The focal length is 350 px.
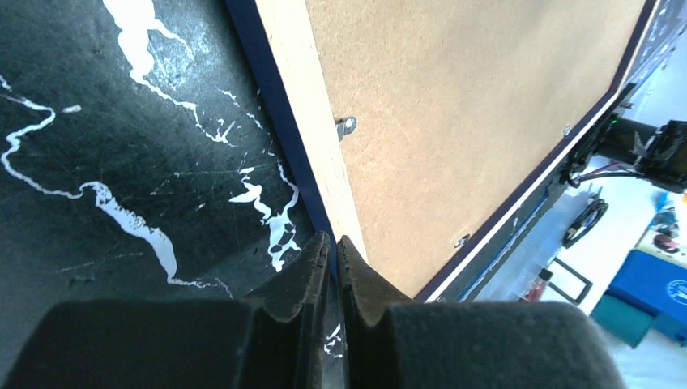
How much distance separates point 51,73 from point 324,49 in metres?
0.078

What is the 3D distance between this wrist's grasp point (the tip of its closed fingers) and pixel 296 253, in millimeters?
33

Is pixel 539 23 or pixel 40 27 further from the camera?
pixel 539 23

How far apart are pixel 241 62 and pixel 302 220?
7.8cm

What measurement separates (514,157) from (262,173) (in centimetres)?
25.0

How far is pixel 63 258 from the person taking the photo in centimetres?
10.2

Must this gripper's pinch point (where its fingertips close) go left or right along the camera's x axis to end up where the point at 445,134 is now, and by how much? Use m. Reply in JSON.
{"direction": "right", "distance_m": 0.066}

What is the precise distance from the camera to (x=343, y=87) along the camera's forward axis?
135 mm

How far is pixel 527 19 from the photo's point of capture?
8.12 inches

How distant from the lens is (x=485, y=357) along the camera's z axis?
0.100 ft

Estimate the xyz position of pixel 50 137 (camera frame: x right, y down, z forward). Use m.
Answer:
(-0.072, -0.015, 0.087)

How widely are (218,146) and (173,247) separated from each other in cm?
4.1

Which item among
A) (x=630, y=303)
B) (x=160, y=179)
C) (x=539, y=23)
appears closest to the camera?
(x=160, y=179)

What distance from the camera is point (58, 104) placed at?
8.5cm

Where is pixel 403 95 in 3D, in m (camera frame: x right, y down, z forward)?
(0.030, -0.047, 0.160)

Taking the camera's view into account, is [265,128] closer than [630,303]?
Yes

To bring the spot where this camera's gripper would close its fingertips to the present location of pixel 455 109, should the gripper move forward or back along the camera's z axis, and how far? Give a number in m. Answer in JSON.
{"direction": "forward", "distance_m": 0.049}

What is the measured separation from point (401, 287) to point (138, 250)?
19.5cm

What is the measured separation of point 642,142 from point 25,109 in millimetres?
655

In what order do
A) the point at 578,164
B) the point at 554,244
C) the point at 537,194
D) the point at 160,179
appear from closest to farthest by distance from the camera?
1. the point at 160,179
2. the point at 537,194
3. the point at 578,164
4. the point at 554,244

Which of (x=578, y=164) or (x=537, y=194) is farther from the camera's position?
(x=578, y=164)

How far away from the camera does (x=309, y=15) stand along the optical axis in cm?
11.2

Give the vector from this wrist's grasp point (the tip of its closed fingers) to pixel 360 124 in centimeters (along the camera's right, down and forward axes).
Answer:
(1.2, -4.9, 0.2)

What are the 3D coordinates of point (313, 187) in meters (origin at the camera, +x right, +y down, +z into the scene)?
(-0.010, -0.004, 0.141)

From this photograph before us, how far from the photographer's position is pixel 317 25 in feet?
0.378

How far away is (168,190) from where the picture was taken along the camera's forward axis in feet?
0.374

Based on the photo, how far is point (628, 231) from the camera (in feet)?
7.562
